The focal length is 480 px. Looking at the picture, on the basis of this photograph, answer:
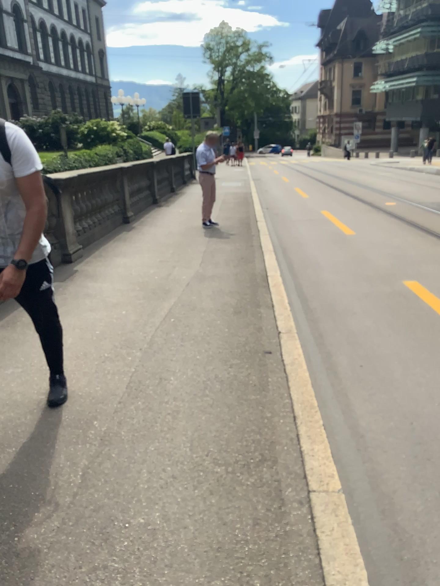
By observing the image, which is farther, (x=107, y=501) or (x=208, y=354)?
(x=208, y=354)

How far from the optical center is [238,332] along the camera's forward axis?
12.3 feet

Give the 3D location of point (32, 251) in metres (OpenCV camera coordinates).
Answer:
(-0.92, -0.17, 2.37)

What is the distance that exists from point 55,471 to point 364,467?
145cm

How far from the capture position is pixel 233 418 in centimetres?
259

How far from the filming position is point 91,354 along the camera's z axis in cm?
336

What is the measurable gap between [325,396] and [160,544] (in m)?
1.51

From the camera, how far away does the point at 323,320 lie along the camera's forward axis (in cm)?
422

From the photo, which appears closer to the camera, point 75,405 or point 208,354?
point 75,405

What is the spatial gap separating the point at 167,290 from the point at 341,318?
1679 mm

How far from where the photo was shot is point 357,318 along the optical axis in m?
4.20

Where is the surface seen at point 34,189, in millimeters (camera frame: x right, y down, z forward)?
(-881, -461, 2303)

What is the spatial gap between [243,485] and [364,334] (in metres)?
2.13

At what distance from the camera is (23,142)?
7.21 feet

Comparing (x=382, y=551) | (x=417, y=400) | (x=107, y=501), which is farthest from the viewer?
(x=417, y=400)

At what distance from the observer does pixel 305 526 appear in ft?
6.14

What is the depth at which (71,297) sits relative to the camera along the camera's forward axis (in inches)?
181

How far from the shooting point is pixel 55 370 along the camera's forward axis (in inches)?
108

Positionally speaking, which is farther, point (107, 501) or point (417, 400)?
point (417, 400)

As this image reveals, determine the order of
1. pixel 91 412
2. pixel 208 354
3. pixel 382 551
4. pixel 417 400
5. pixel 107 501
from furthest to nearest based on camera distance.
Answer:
pixel 208 354 → pixel 417 400 → pixel 91 412 → pixel 107 501 → pixel 382 551

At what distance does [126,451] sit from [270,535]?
828 millimetres

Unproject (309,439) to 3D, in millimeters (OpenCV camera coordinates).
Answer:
(453, 768, 2424)

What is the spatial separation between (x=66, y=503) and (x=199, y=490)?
21.6 inches
